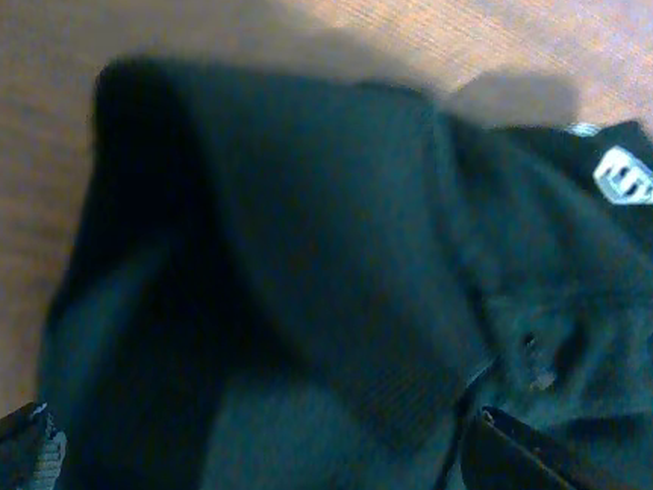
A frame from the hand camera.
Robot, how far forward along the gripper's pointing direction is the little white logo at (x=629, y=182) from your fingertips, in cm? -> 9.1 centimetres.
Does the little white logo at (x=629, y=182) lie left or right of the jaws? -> Right.
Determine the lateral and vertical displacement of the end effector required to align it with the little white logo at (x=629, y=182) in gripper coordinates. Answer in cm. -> Right 12.7 centimetres, then up 2.3 centimetres.
